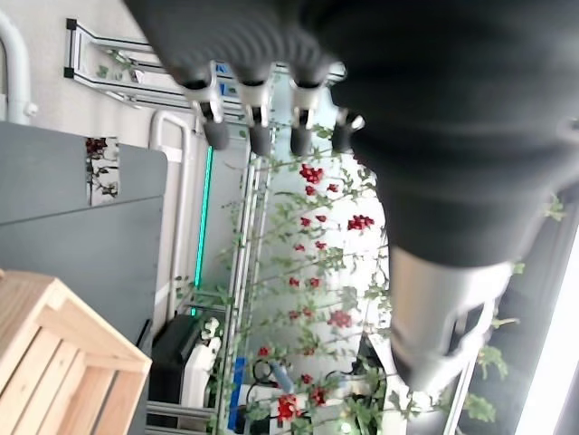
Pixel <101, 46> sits 99 centimetres from the camera.
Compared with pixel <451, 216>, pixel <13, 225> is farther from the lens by 27 centimetres.
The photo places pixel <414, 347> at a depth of 10 centimetres.
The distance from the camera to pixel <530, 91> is 5 centimetres.
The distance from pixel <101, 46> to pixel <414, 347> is 132 centimetres.
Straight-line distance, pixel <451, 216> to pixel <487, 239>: 1 centimetre.
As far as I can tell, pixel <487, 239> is 7 centimetres from the camera.
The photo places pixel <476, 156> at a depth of 6 centimetres.
